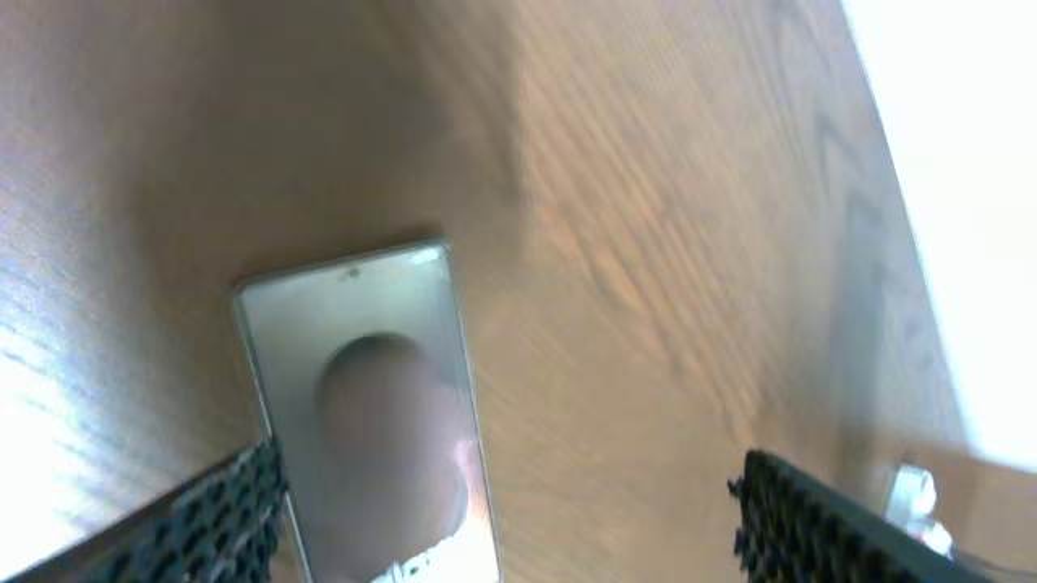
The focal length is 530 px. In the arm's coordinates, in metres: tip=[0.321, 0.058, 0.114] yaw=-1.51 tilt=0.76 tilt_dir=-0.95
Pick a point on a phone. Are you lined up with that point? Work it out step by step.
Phone: at (350, 329)
Going straight down, the gripper lands at: (319, 369)
Offset right in the picture: about 0.010 m
Offset up in the picture: about 0.013 m
Picture right, in the arm's axes = (cos(yaw), sin(yaw)) = (cos(-1.51), sin(-1.51)) = (0.061, -0.998)
Picture up, in the arm's axes = (-sin(yaw), cos(yaw)) = (0.998, 0.061)
Move = offset right * picture right + offset up * picture up = 0.010 * (0.061, -0.998) + 0.013 * (0.998, 0.061) = (0.014, -0.009) m
New position = tip + move = (0.321, 0.058) + (0.014, -0.009) = (0.335, 0.049) m
Length of the move = sqrt(0.014^2 + (-0.009)^2) = 0.017 m
Lined up (within 0.02 m)? 0.017 < 0.02, so yes
